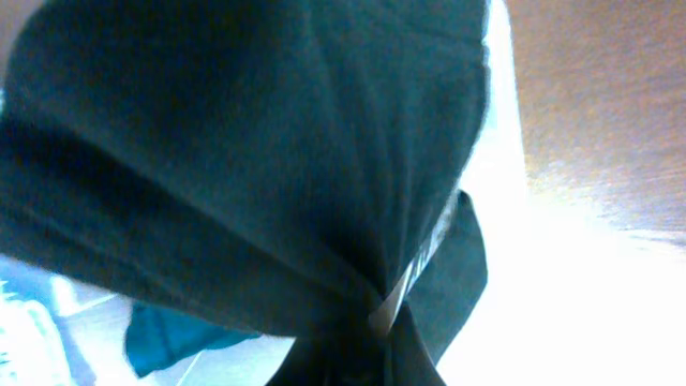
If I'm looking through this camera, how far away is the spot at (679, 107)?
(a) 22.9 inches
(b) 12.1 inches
(b) 12.1 inches
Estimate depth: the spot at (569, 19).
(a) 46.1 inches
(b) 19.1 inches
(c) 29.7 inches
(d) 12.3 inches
(d) 12.3 inches
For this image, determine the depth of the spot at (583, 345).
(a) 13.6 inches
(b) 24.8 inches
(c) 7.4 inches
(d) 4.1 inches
(a) 13.6 inches
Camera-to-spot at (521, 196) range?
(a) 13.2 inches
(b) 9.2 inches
(a) 13.2 inches
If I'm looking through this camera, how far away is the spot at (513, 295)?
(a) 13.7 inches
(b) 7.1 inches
(a) 13.7 inches
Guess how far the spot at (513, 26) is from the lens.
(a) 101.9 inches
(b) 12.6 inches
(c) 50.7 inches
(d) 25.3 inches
(b) 12.6 inches
